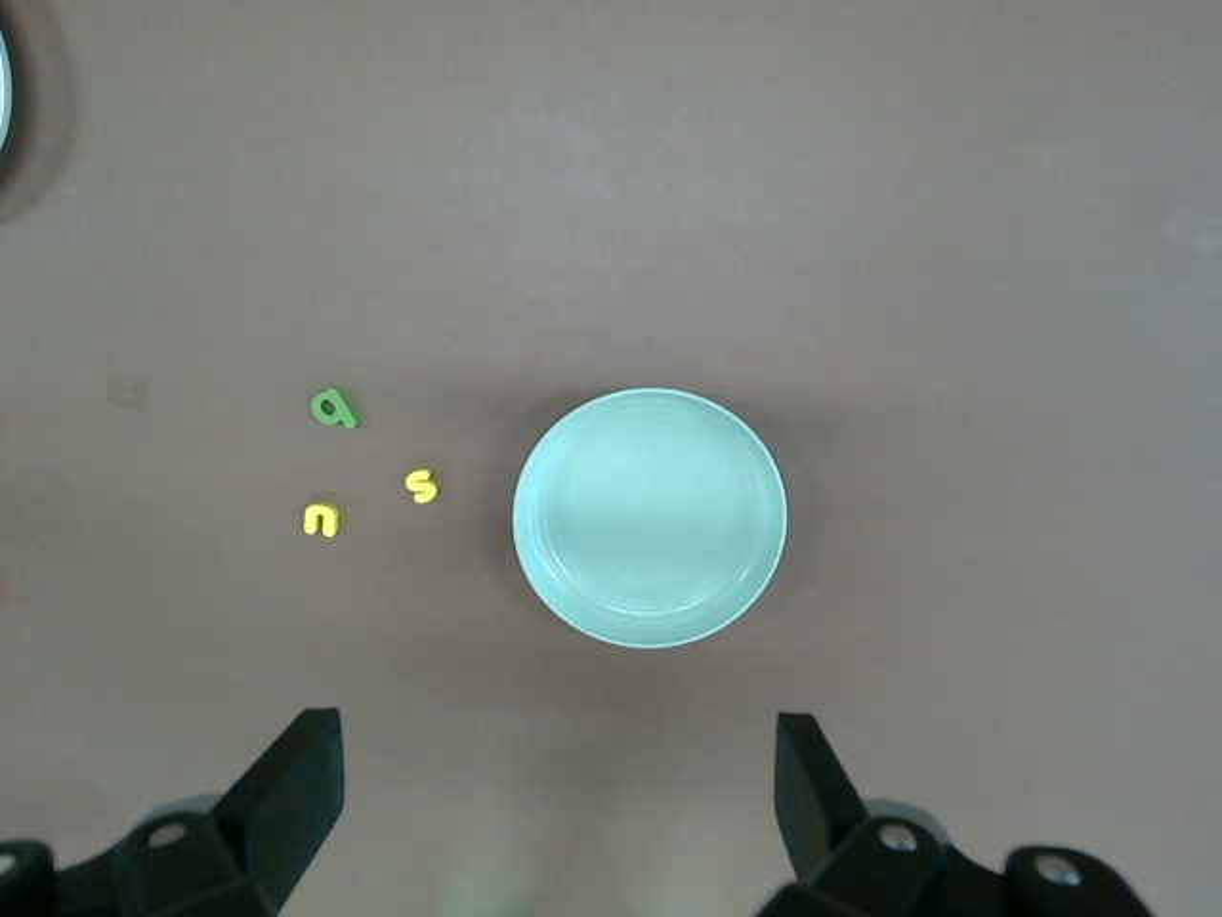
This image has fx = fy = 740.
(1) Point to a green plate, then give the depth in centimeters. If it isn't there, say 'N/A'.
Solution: [652, 518], 55.9 cm
